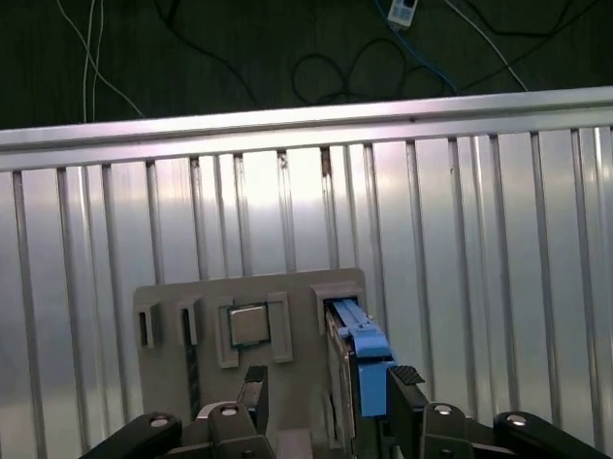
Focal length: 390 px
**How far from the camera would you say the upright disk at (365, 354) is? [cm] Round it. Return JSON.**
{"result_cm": 19}

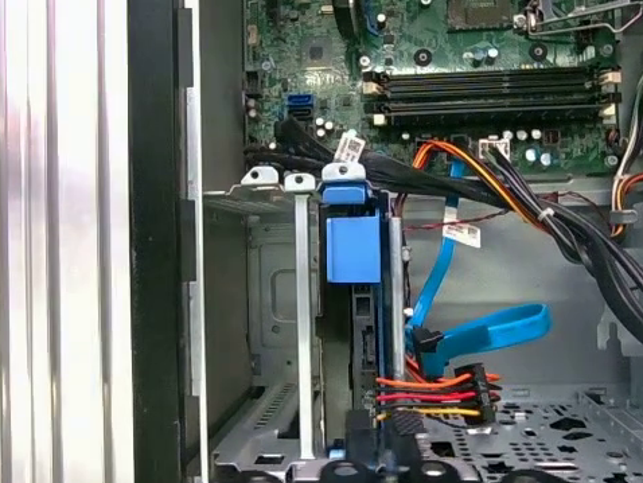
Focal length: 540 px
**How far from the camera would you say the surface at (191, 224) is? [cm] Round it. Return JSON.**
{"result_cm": 21}

